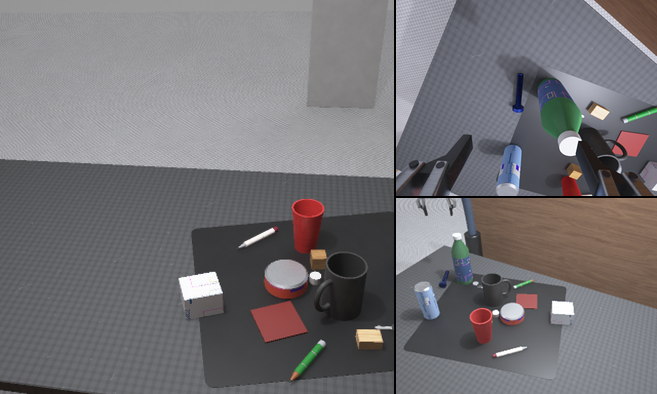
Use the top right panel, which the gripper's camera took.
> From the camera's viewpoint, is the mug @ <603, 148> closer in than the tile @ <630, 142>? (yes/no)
yes
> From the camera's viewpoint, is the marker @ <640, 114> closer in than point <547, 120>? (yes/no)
no
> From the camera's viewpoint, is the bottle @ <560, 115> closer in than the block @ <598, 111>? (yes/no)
yes
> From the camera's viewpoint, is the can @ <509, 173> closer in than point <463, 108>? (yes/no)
yes
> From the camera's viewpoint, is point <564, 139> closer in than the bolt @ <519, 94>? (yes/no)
yes
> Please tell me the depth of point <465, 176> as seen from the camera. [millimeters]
510 millimeters
